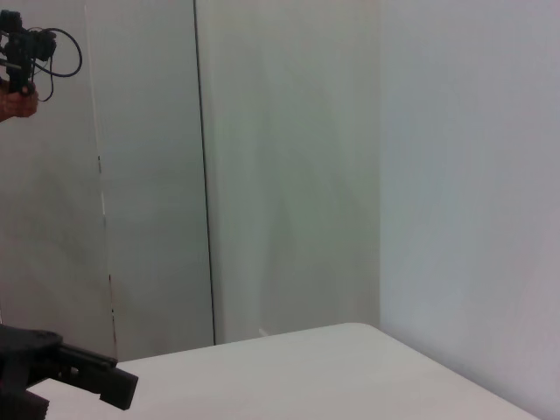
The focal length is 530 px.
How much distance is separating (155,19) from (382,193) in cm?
123.6

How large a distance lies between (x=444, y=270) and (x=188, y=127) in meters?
1.276

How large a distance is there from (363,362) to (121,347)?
156.9cm

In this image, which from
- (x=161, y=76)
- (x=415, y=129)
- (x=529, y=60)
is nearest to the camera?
(x=529, y=60)

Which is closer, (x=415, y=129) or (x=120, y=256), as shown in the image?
(x=415, y=129)

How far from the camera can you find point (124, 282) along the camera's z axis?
6.389 ft

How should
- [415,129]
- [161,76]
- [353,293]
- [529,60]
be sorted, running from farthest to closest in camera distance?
[161,76] → [353,293] → [415,129] → [529,60]

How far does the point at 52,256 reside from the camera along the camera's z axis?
6.430 ft

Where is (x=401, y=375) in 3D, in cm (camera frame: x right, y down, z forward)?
(13.6, 19.4, 62.9)

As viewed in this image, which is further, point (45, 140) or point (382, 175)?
point (45, 140)

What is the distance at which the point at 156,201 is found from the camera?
183.7 centimetres

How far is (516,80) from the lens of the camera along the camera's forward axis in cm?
50.1

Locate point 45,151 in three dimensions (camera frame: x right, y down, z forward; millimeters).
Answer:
(-821, -204, 1830)

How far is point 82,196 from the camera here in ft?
6.128

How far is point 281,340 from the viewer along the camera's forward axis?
2.448ft

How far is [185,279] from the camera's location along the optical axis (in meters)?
1.920

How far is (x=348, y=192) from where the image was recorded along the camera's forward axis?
34.44 inches

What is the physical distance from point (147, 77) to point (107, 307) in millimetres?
863

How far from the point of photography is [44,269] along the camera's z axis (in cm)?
197.4

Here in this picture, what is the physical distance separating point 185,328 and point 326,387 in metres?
1.453

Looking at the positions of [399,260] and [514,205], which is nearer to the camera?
[514,205]

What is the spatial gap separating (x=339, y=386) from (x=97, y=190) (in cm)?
145.9

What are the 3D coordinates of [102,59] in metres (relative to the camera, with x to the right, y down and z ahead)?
(-0.588, -0.490, 1.716)
